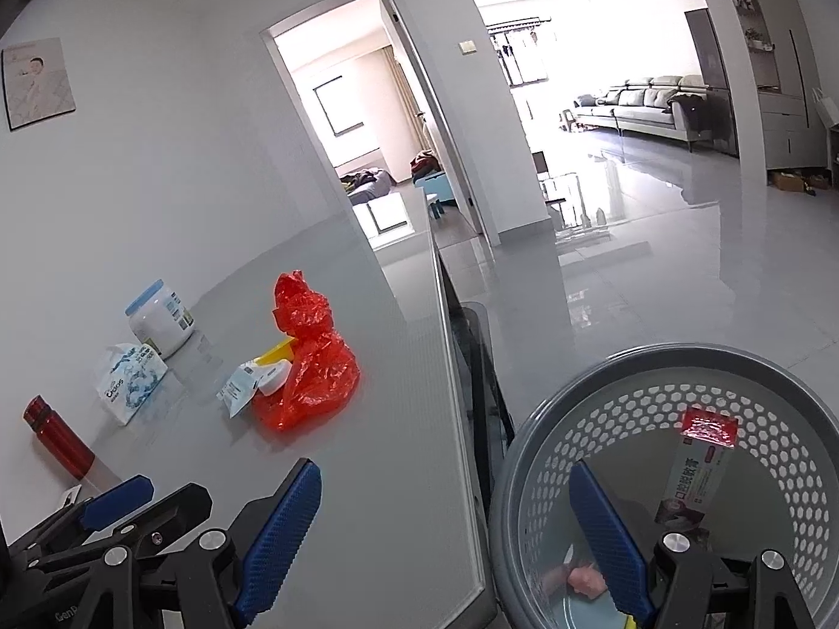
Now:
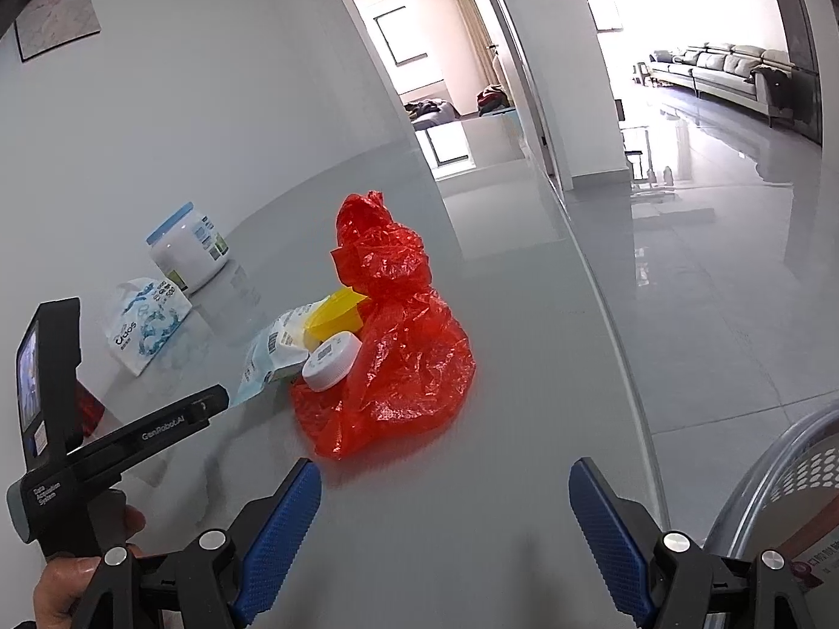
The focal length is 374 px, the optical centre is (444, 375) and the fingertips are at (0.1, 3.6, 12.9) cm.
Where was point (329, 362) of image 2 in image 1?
[273, 376]
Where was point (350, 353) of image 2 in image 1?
[286, 370]
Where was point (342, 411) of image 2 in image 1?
[283, 404]
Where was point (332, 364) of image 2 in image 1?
[275, 378]
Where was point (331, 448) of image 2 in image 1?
[277, 425]
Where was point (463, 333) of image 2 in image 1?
[352, 354]
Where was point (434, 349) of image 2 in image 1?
[335, 364]
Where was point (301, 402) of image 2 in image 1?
[259, 404]
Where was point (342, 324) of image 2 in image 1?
[281, 355]
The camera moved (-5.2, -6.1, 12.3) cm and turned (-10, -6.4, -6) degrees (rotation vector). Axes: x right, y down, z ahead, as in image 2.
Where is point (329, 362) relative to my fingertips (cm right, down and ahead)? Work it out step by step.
Match in image 1: (273, 376)
Lens distortion: small
With the camera's turn undone = (273, 376) rotated by (10, 6.4, 6) degrees = (323, 296)
Parallax in y = 296 - 362 = -66 px
Pixels from centre = 296 - 375 = -79 px
Depth = (focal length * move down - pixels from centre * move ahead) / parallax = (374 * (-6.1) - (-79) * 12.3) / (-66) = (-2281.4 - (-971.7)) / (-66) = -1309.7 / (-66) = 19.8 cm
Right of the camera: about -6.3 cm
Down from the camera: about -0.7 cm
From the fingertips = (right, down, depth) - fingertips = (-6.3, -0.7, 19.8) - (0.1, 3.6, 12.9) = (-6.4, -4.3, 6.9) cm
Between the fingers? no
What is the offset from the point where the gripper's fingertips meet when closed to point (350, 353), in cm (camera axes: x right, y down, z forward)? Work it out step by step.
Match in image 1: (286, 370)
Lens distortion: small
With the camera's turn undone = (286, 370) rotated by (10, 6.4, 6) degrees = (335, 291)
Parallax in y = 291 - 353 = -62 px
Pixels from centre = 291 - 375 = -84 px
Depth = (focal length * move down - pixels from centre * move ahead) / parallax = (374 * (-6.1) - (-84) * 12.3) / (-62) = (-2281.4 - (-1033.2)) / (-62) = -1248.2 / (-62) = 20.1 cm
Right of the camera = (x - centre x) * depth / focal length = (350 - 444) * 20.1 / 374 = -5.1 cm
Down from the camera = (y - centre y) * depth / focal length = (353 - 375) * 20.1 / 374 = -1.2 cm
From the fingertips = (right, down, depth) - fingertips = (-5.1, -1.2, 20.1) - (0.1, 3.6, 12.9) = (-5.2, -4.8, 7.2) cm
Between the fingers? no
